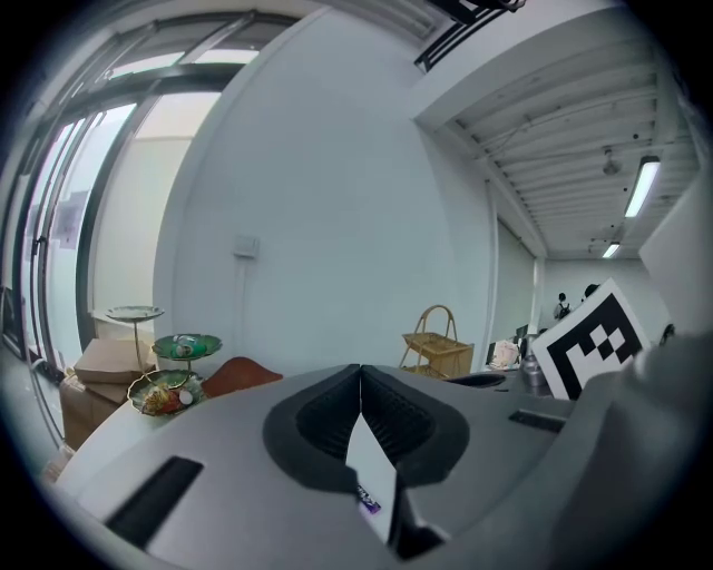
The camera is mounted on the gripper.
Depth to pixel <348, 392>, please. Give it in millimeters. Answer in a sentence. The depth of pixel <348, 392> is 89 mm.
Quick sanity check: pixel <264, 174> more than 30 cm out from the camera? yep
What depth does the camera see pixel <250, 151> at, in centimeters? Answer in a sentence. Pixel <250, 151> appears at a camera distance of 52.7 cm.
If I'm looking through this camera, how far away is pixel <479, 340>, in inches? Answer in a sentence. In this image, the depth of pixel <479, 340> is roughly 52.6 in.
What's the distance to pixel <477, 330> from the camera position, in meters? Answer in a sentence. Looking through the camera, pixel <477, 330> is about 1.299 m away.
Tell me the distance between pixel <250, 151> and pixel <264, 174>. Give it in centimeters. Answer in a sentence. The actual distance between pixel <250, 151> and pixel <264, 174> is close to 13.3 cm.
